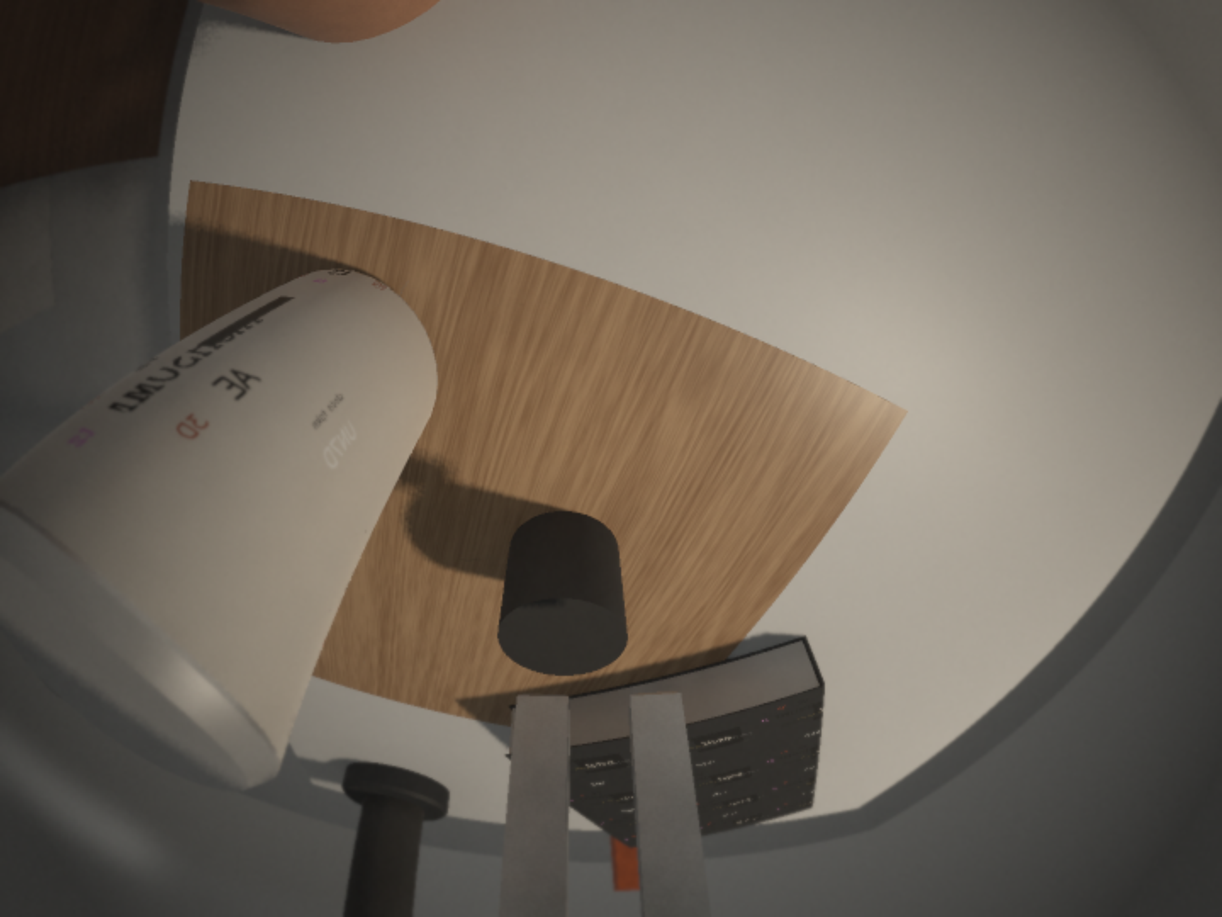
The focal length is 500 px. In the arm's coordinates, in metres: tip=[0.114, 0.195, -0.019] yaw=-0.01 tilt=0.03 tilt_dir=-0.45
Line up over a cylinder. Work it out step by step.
Cylinder: at (562, 596)
Where the gripper would land: (595, 615)
Gap right in the picture: about -0.009 m
Gap up in the picture: about 0.008 m
Picture right, in the arm's axes = (cos(yaw), sin(yaw)) = (cos(-0.01), sin(-0.01)) = (1.000, -0.010)
Picture up, in the arm's axes = (-sin(yaw), cos(yaw)) = (0.010, 1.000)
Move = gap right * picture right + gap up * picture up = -0.009 * (1.000, -0.010) + 0.008 * (0.010, 1.000) = (-0.009, 0.008) m
Goal = tip + move = (0.114, 0.195) + (-0.009, 0.008) = (0.105, 0.203) m
Length of the move = sqrt((-0.009)^2 + 0.008^2) = 0.012 m
Lined up already (within 0.02 m)? 0.012 < 0.02, so yes
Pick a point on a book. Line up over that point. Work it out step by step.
Book: at (728, 737)
Where the gripper would land: (595, 615)
Gap right in the picture: about 0.067 m
Gap up in the picture: about -0.121 m
Picture right, in the arm's axes = (cos(yaw), sin(yaw)) = (cos(-0.01), sin(-0.01)) = (1.000, -0.010)
Picture up, in the arm's axes = (-sin(yaw), cos(yaw)) = (0.010, 1.000)
Move = gap right * picture right + gap up * picture up = 0.067 * (1.000, -0.010) + (-0.121) * (0.010, 1.000) = (0.066, -0.122) m
Goal = tip + move = (0.114, 0.195) + (0.066, -0.122) = (0.180, 0.073) m
Length of the move = sqrt(0.066^2 + (-0.122)^2) = 0.139 m
Lined up already (within 0.02 m)? 0.139 >= 0.02, so no
